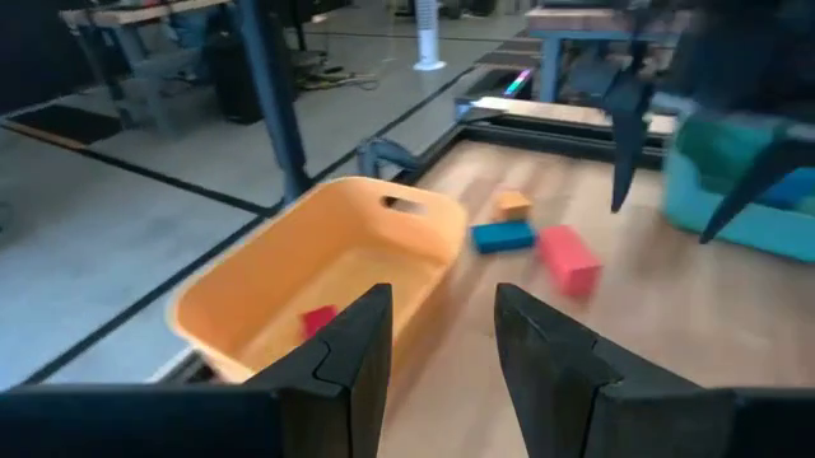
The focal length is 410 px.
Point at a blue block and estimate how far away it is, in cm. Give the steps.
Position in the image: (502, 235)
Edges: (473, 240), (533, 231)
Size in the image = √((533 - 473)² + (240 - 231)²) = 61 px
Real size ≈ 6.1 cm
Distance = focal length · real size / size in the image = 410 · 6.1 / 61 = 41.0 cm
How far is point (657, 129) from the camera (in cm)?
56.1
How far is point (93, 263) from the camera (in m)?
1.869
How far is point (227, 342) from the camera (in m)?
0.315
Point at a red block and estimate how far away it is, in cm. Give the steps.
Position in the image: (576, 266)
Edges: (552, 227), (590, 293)
Size in the image = √((590 - 552)² + (293 - 227)²) = 76 px
Real size ≈ 6.7 cm
Distance = focal length · real size / size in the image = 410 · 6.7 / 76 = 36.1 cm
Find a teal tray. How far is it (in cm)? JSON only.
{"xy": [715, 148], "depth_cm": 45.7}
